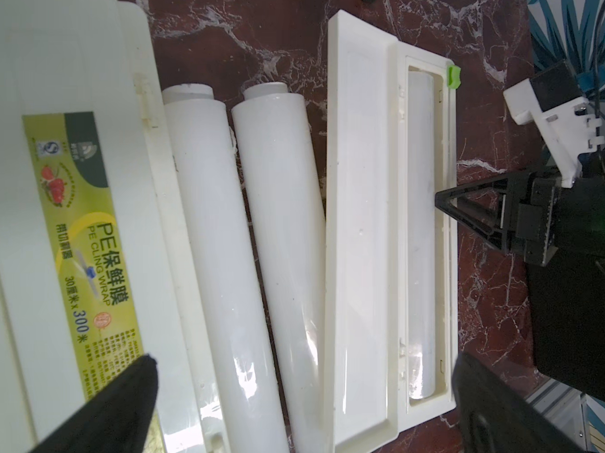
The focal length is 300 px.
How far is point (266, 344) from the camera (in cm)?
25.0
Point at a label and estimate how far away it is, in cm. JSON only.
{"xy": [64, 148], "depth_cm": 15.6}
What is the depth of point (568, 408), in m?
0.565
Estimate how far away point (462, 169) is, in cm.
44.8
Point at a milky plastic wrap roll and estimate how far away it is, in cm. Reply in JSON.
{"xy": [270, 118], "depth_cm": 24.3}
